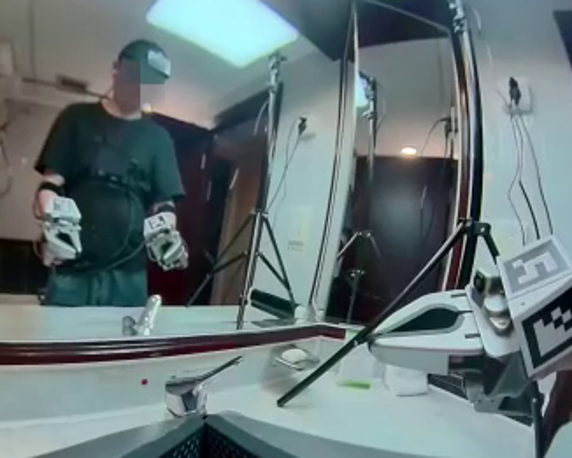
### Compared with pixel (146, 92), is the faucet at (190, 393) closer to the camera?
Yes

### Depth to pixel (79, 169), please. (Unit: cm) Digits only.
69.4

### Estimate the camera's range to pixel (325, 327). (Unit: cm) Digits only.
68.5

### Could you estimate how far pixel (343, 146) is from the camera? (Unit: cm) Digits only.
112.7

### Who is nearer to the camera, pixel (127, 278) or pixel (93, 65)?
pixel (127, 278)

### Depth of pixel (281, 455) from the viewer? (Unit: cm) Digits only.
6.4

